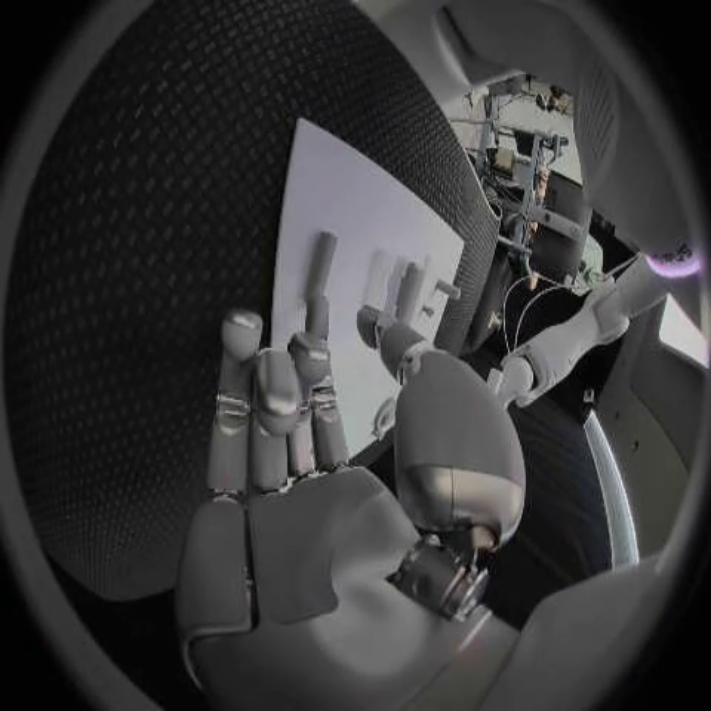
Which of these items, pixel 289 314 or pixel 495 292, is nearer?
pixel 289 314

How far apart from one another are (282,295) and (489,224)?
1.957ft

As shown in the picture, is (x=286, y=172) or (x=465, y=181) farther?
(x=465, y=181)

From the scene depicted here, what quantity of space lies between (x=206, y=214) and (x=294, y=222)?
0.063 meters

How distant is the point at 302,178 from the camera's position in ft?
0.400

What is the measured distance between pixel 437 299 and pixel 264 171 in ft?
1.108

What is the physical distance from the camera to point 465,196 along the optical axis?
0.966 feet

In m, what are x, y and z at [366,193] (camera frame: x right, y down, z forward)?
(0.015, -0.121, 0.163)

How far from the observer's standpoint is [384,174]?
0.165m

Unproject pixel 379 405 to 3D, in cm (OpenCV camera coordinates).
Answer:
(5.6, 7.7, 37.1)

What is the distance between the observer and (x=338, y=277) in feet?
0.605

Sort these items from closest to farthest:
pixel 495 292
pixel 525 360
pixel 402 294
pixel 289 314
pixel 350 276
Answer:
pixel 289 314, pixel 350 276, pixel 402 294, pixel 525 360, pixel 495 292

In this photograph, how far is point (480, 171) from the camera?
2.823 ft

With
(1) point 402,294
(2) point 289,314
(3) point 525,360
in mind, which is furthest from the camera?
(3) point 525,360

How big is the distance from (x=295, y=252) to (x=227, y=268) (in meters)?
0.053

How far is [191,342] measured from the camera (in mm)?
121

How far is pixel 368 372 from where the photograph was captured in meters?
0.293

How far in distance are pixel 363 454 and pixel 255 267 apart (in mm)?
391

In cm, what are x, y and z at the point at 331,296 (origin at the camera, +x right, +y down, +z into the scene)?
(-1.9, -4.5, 18.9)

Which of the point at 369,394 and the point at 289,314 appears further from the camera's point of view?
the point at 369,394

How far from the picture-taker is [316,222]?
145 millimetres

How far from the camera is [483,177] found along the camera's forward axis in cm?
86.7

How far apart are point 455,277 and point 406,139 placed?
0.289m
